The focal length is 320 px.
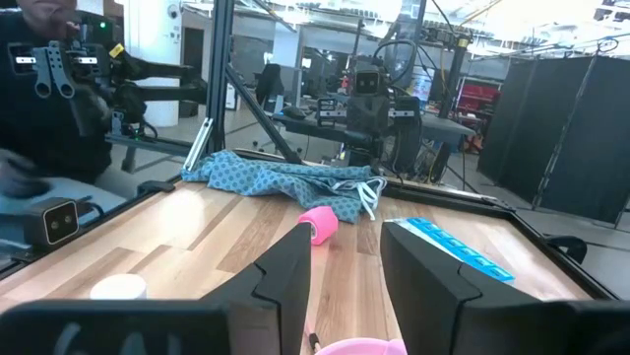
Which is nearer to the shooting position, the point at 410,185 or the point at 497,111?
the point at 410,185

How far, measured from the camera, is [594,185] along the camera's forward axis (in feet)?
11.516

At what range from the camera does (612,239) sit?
3.234 m

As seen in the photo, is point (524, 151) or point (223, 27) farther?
point (524, 151)

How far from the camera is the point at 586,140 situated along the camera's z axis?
3405mm

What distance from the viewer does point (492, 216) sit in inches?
29.67

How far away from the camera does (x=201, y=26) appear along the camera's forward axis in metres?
4.548

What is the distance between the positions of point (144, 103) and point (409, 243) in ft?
2.909

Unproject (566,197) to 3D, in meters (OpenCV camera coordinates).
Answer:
(2.874, 0.205, 3.624)

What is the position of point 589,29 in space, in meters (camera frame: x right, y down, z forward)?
(3.106, -1.713, 3.597)

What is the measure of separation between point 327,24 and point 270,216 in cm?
425.1

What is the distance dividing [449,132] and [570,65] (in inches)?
129.38

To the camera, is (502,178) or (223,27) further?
(502,178)

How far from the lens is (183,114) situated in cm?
498.3

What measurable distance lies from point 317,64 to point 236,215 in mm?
3999

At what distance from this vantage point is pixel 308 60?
429.6cm

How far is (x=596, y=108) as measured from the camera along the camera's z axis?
3.293m

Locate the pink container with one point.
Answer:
(354, 347)
